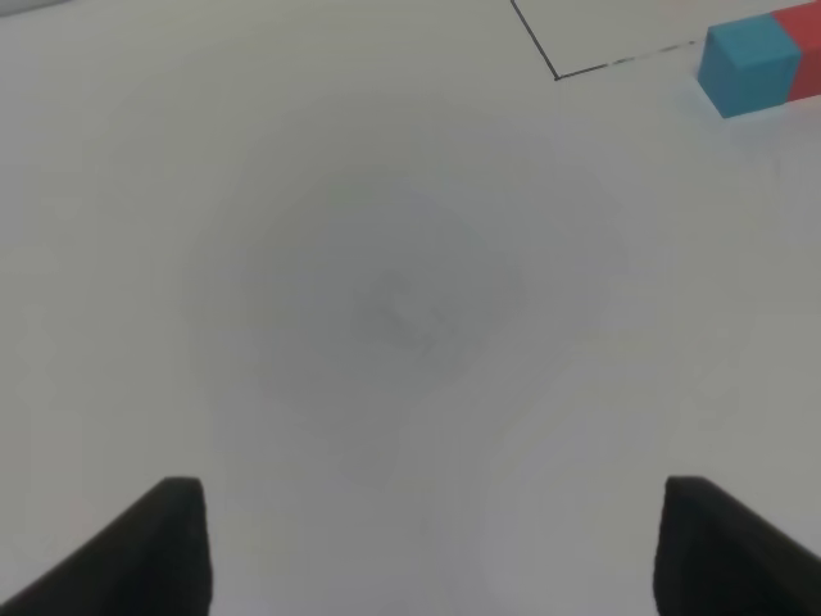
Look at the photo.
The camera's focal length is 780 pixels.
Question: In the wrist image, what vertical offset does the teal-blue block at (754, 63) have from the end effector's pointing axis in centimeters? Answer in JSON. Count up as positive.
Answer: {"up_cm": 3.4}

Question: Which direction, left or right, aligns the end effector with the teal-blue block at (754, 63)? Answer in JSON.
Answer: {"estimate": "right"}

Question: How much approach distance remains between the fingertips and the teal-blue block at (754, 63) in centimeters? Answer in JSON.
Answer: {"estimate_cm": 33.7}

